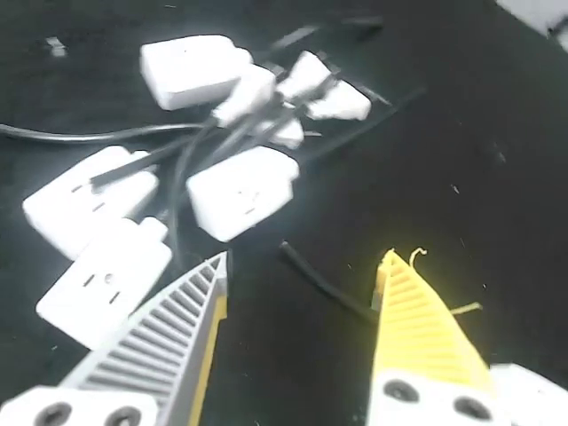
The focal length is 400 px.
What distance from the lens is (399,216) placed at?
0.806ft

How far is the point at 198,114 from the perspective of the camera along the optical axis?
22.7 centimetres

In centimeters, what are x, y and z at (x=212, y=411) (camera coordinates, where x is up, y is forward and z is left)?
(-8.9, 17.6, 2.7)

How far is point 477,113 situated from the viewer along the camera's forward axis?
303 mm

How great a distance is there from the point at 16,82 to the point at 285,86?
140mm

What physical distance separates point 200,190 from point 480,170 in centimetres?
20.2

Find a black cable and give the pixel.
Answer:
(319, 284)

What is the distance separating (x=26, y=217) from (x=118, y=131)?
5.9cm

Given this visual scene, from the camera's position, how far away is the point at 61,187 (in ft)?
0.58

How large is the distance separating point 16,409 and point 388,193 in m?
0.22

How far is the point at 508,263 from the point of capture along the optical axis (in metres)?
0.26

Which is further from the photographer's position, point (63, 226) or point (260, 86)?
point (260, 86)

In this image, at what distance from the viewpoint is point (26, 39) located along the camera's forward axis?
0.701 feet

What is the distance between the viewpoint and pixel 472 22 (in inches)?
13.50

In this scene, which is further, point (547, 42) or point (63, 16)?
point (547, 42)

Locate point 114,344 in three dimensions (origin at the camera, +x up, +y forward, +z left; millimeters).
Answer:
(-30, 87, 34)

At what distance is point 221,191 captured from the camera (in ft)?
0.60

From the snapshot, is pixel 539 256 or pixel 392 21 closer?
pixel 539 256
